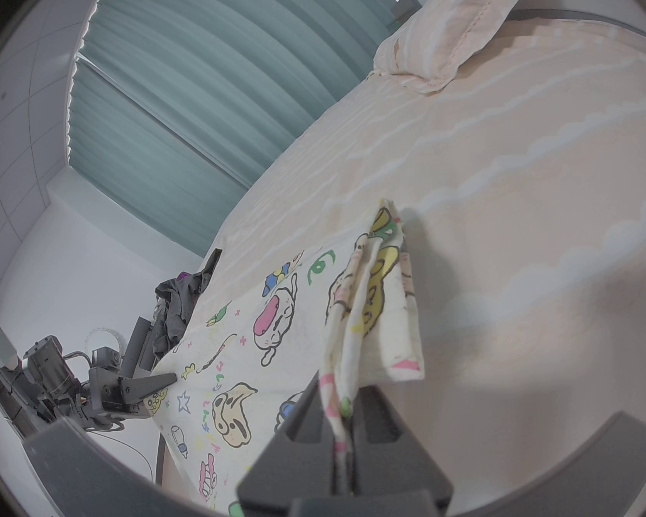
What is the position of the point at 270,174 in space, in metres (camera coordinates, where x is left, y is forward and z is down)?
(0.263, 0.933, -0.410)

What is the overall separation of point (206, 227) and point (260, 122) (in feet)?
4.611

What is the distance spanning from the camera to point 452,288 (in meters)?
0.085

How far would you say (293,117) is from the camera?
124.0cm

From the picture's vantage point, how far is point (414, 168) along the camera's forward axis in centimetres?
15.1

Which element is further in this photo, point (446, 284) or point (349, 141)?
point (349, 141)

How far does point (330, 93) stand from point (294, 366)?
1.512 meters

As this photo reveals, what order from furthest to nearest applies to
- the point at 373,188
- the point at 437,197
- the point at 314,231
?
1. the point at 314,231
2. the point at 373,188
3. the point at 437,197

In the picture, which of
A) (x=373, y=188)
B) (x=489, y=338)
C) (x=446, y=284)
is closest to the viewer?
(x=489, y=338)

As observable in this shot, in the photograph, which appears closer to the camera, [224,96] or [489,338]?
[489,338]

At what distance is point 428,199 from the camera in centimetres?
12.5

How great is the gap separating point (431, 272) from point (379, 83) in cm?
60.8

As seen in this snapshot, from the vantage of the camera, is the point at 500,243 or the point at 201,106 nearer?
the point at 500,243

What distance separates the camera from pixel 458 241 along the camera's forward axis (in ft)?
0.308

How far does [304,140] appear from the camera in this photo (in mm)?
754

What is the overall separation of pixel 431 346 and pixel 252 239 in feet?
1.348

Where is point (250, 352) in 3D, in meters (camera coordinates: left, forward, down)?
(0.049, 0.124, 0.063)

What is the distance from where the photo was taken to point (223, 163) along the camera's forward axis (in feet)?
5.061

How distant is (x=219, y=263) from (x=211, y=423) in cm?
59.1

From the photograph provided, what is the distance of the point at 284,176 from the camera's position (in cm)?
57.2

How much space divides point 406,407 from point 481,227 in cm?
9.7

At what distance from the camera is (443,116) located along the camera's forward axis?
0.520ft

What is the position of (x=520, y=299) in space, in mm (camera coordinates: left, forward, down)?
(-81, 59, 17)
